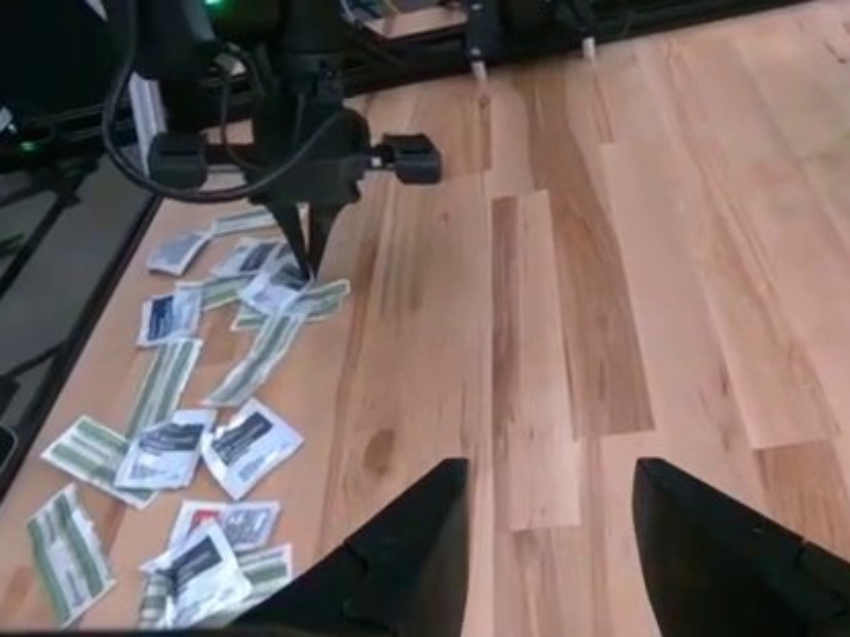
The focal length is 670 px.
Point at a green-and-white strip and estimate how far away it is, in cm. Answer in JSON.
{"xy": [78, 580], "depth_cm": 35.8}
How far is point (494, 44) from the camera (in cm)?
63.1
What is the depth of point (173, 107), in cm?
66.8
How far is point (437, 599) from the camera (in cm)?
7.6
